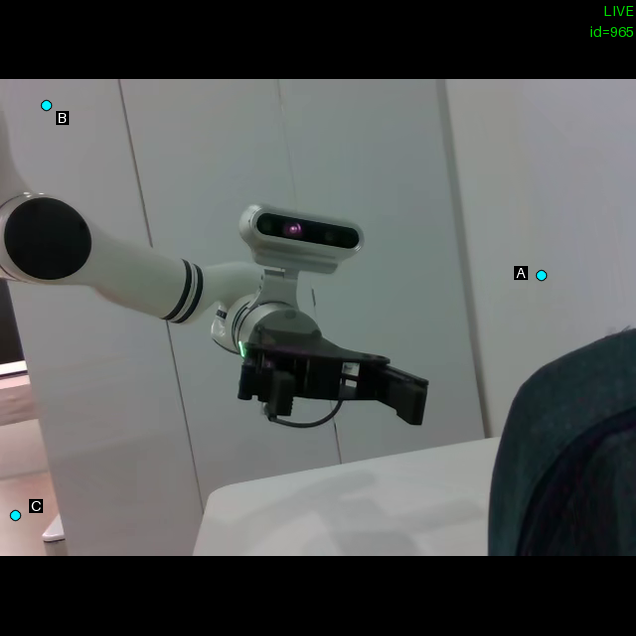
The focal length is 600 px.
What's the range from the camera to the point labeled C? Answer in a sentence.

It's about 2.84m away.

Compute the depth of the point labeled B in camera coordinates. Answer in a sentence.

It's 1.41m away.

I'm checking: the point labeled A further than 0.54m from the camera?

yes

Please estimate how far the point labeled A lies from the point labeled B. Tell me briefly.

1.16m or so.

